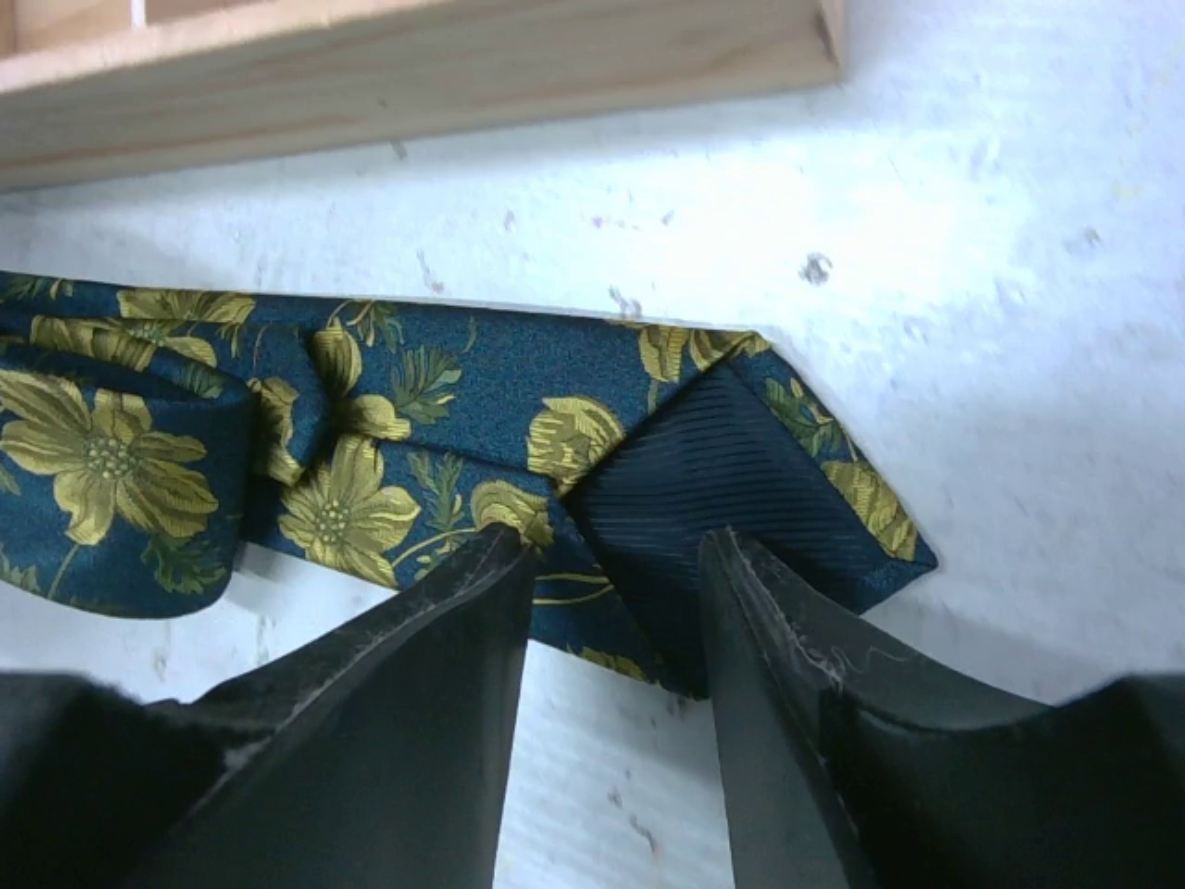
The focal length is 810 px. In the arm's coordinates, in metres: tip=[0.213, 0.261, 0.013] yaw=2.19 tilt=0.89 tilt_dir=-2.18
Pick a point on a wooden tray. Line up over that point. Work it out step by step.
Wooden tray: pixel (17, 93)
Where the gripper would land: (623, 538)
Offset right in the picture: about -0.107 m
Offset up in the picture: about 0.084 m
Picture right, in the arm's axes = (cos(yaw), sin(yaw)) = (cos(2.19), sin(2.19)) = (-0.580, 0.814)
Picture up, in the arm's axes = (-sin(yaw), cos(yaw)) = (-0.814, -0.580)
Move = offset right * picture right + offset up * picture up = -0.107 * (-0.580, 0.814) + 0.084 * (-0.814, -0.580) = (-0.006, -0.136) m
New position = tip + move = (0.213, 0.261) + (-0.006, -0.136) = (0.207, 0.125) m
Distance to move = sqrt((-0.006)^2 + (-0.136)^2) = 0.136 m
Lined up to begin with (within 0.02 m)? 0.136 >= 0.02, so no
